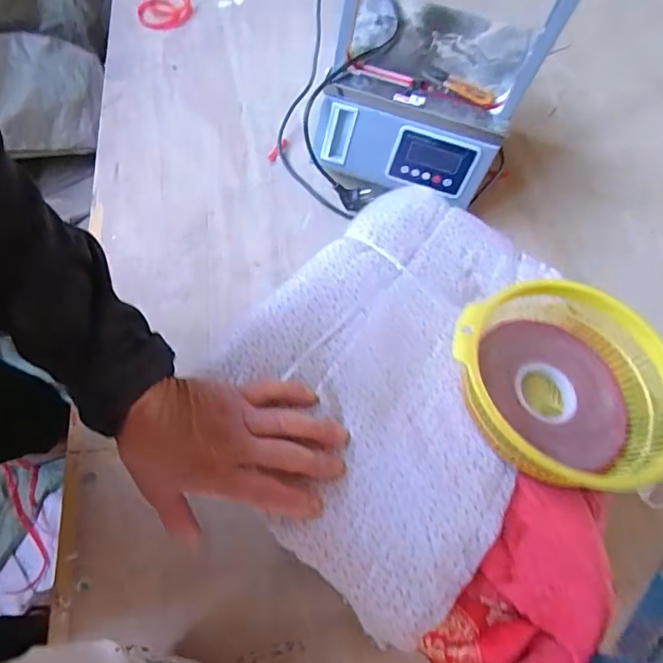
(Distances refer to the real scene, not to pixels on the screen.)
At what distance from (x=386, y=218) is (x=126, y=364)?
10.79 inches

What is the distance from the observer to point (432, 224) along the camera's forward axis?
48.5cm

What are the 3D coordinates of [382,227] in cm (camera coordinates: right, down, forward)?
(4.6, -9.7, 47.2)

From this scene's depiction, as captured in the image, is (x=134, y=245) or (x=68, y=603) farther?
(x=134, y=245)

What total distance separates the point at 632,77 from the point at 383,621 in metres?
1.12

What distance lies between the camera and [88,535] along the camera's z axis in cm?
57.9

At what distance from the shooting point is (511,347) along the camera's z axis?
16.76 inches

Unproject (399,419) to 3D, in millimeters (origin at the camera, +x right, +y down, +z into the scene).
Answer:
(51, 66, 395)

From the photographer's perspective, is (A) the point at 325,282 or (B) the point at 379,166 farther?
(B) the point at 379,166

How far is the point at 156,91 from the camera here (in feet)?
2.92

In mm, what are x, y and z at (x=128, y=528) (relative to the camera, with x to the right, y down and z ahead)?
(-242, 233, 585)

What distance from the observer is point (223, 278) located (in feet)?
2.44

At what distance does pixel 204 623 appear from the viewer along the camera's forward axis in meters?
0.57

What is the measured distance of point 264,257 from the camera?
0.76 meters

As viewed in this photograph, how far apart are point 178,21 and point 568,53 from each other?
2.574 ft

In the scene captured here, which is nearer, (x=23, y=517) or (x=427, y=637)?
(x=427, y=637)

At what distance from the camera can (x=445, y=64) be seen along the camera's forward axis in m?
0.73

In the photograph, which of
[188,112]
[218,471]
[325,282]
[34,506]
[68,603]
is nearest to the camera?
[218,471]

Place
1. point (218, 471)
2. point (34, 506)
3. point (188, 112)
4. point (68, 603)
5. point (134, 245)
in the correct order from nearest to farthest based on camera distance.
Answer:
point (218, 471) → point (68, 603) → point (134, 245) → point (188, 112) → point (34, 506)

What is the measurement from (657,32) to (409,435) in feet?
3.88

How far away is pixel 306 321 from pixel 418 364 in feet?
0.32

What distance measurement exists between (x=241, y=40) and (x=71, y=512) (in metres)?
0.88

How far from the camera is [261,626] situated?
57.6 cm
